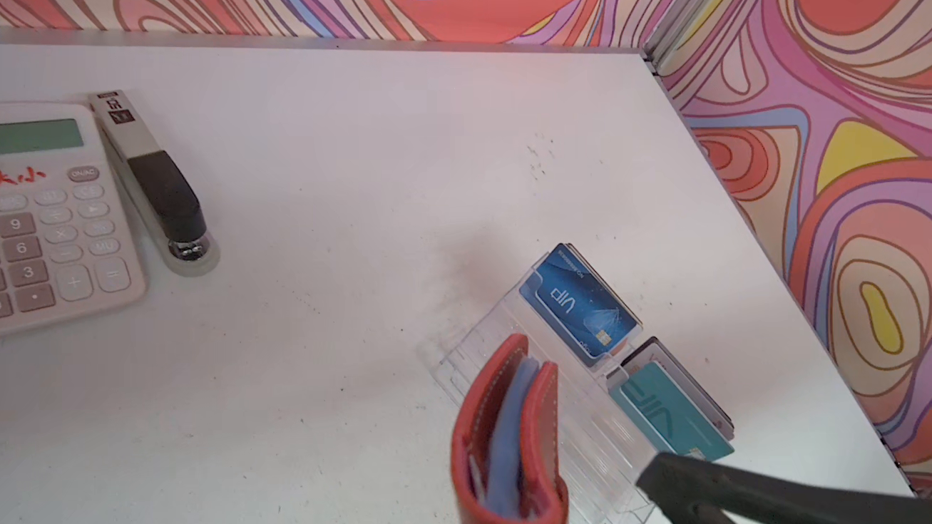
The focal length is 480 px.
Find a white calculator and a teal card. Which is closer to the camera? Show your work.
White calculator: pixel (8, 228), depth ≈ 32.1 cm
Teal card: pixel (649, 397), depth ≈ 37.0 cm
Comparison: 32.1 < 37.0
Closer to the camera: white calculator
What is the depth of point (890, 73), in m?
0.57
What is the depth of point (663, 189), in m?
0.65
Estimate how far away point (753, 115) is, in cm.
71.8
